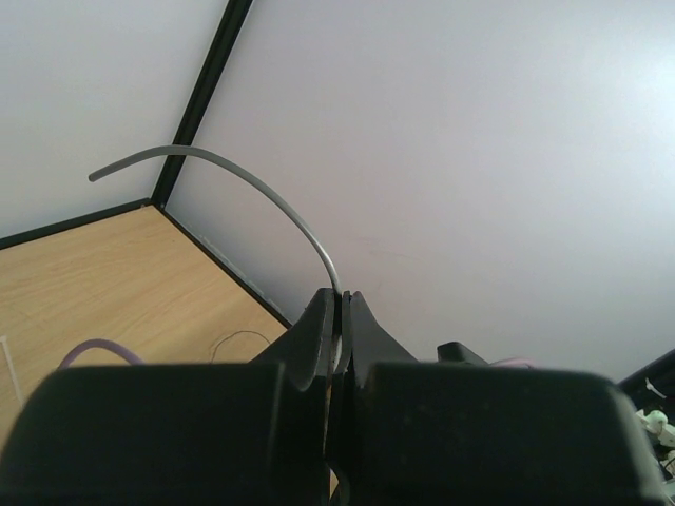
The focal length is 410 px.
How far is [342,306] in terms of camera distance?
0.124 meters

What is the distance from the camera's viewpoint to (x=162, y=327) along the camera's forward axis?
767mm

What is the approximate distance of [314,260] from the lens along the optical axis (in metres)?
0.933

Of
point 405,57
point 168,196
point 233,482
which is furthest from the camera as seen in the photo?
point 168,196

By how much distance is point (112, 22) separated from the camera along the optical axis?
633 millimetres

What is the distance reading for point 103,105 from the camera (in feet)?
2.387

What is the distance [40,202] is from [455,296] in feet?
2.652

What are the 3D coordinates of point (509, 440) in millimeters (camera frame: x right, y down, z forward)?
(13, 14, 30)

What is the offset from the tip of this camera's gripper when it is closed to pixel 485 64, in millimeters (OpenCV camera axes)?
(248, -329, 523)

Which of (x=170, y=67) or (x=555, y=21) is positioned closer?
(x=555, y=21)

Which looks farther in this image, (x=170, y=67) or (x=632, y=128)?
(x=170, y=67)

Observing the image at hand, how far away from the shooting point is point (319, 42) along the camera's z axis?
77.2 cm

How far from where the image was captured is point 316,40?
772 millimetres

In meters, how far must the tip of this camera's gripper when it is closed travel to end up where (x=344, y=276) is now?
0.766

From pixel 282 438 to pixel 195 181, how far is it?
40.73 inches

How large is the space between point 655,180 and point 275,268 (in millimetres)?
746

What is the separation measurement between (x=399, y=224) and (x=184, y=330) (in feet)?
1.526

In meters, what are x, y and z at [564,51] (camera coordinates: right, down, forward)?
(0.347, -0.310, 0.625)

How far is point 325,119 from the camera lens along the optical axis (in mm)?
815

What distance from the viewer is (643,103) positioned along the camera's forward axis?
608mm

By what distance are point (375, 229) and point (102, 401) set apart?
2.698ft

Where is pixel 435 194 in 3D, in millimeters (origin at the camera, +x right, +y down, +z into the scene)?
(182, -112, 775)

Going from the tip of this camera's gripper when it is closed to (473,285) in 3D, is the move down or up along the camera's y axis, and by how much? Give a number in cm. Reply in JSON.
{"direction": "down", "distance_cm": 4.3}

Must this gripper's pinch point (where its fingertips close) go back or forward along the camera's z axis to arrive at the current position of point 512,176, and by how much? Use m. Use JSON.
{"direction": "forward", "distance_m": 0.561}

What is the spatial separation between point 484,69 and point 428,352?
563 millimetres

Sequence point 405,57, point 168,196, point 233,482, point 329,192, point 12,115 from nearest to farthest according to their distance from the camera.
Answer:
point 233,482 < point 12,115 < point 405,57 < point 329,192 < point 168,196

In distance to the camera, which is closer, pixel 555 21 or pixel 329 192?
pixel 555 21
